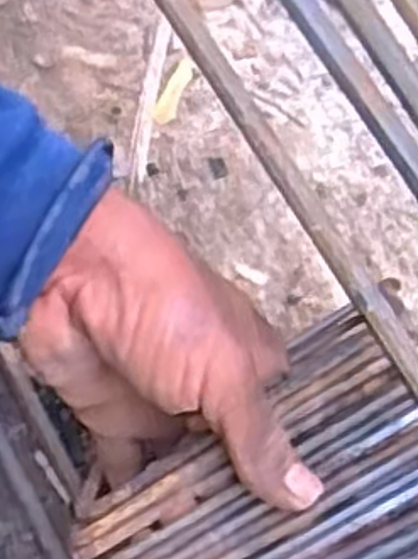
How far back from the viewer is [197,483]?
15.17 inches

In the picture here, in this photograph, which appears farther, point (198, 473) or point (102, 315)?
point (198, 473)

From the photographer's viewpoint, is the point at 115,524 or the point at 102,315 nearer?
the point at 102,315

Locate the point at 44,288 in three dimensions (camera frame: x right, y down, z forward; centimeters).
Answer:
(-5.4, 0.3, 35.3)

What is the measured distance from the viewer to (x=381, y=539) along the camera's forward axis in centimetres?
38.4

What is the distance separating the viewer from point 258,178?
0.51m

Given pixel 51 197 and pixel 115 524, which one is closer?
pixel 51 197

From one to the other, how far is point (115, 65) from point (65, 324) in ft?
0.70

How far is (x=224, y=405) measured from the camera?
351 millimetres

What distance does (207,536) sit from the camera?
1.265 ft

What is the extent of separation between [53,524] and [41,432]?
0.04 metres

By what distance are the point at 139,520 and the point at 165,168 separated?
193 millimetres

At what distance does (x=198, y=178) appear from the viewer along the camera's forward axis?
51.3 centimetres

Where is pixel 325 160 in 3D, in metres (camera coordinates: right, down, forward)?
(0.057, -0.058, 0.514)

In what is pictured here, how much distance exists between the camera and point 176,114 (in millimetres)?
523

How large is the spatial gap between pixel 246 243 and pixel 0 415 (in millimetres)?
138

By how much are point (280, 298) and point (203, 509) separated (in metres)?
0.14

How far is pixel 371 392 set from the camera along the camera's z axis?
38.9cm

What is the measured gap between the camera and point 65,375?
0.38m

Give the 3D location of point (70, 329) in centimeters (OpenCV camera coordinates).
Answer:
(-4.6, 1.7, 35.9)

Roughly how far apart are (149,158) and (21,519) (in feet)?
0.58
